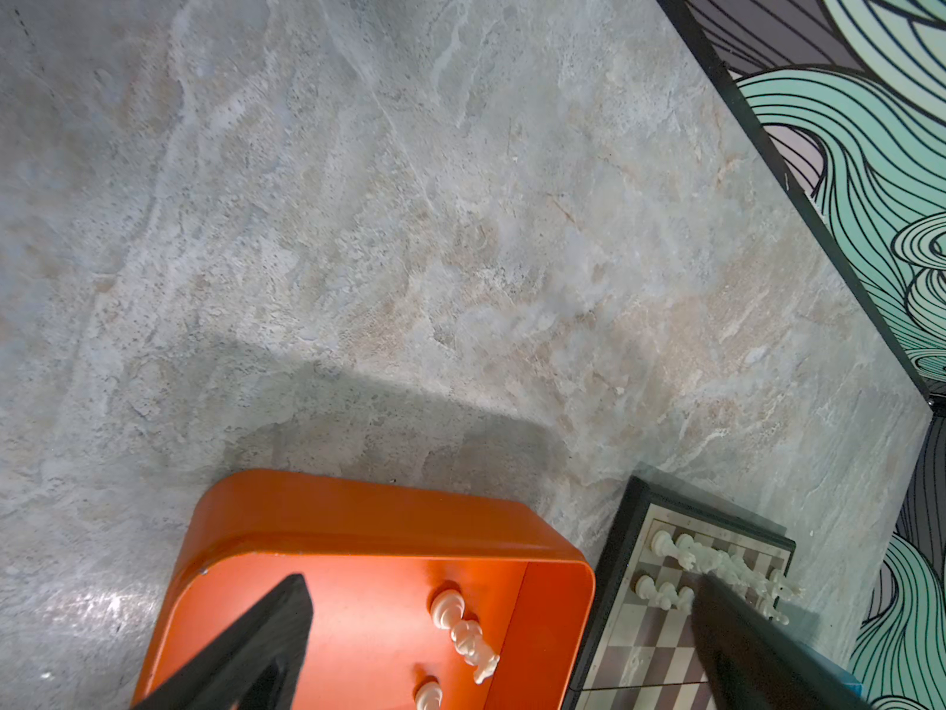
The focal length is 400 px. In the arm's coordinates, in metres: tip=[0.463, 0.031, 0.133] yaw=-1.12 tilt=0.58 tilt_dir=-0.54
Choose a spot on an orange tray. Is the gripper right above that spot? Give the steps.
Orange tray: at (380, 545)
Going straight down, the gripper lands at: (376, 436)
Offset right in the picture ≈ -0.013 m
Offset up in the picture ≈ -0.020 m
Picture right, in the arm's axes = (cos(yaw), sin(yaw)) = (cos(-1.12), sin(-1.12)) = (0.436, -0.900)
Picture up, in the arm's axes = (-sin(yaw), cos(yaw)) = (0.900, 0.436)
Move = offset right * picture right + offset up * picture up = -0.013 * (0.436, -0.900) + (-0.020) * (0.900, 0.436) = (-0.024, 0.003) m
Goal = tip + move = (0.463, 0.031) + (-0.024, 0.003) = (0.439, 0.034) m
Length of the move = sqrt((-0.024)^2 + 0.003^2) = 0.024 m
Lined up (within 0.02 m)? 0.024 >= 0.02, so no
